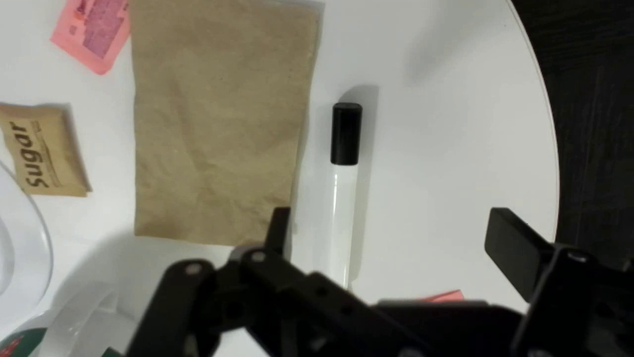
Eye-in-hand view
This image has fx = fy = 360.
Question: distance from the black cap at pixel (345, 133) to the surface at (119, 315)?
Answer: Approximately 22.0 cm.

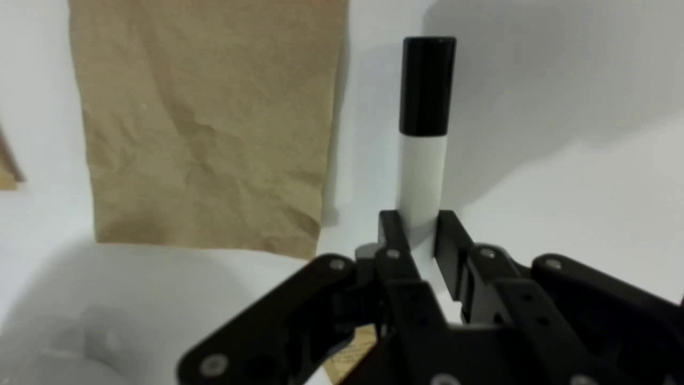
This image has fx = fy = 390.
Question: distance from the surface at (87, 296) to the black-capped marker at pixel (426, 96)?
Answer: Approximately 19.1 cm.

